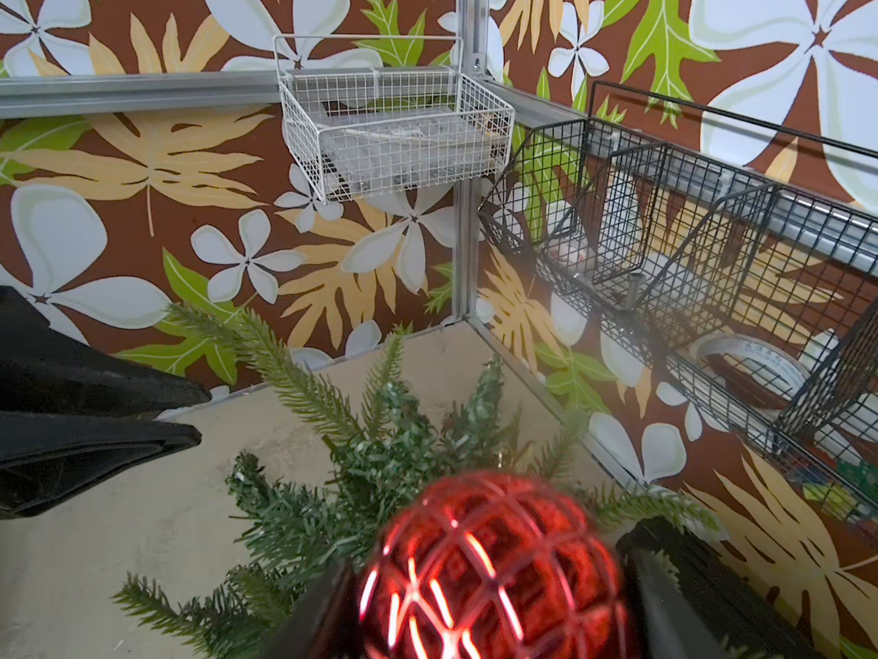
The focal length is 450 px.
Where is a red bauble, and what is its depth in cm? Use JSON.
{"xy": [498, 636], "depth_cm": 6.5}
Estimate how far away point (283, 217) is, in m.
0.657
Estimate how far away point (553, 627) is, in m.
0.066
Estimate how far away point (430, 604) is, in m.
0.070
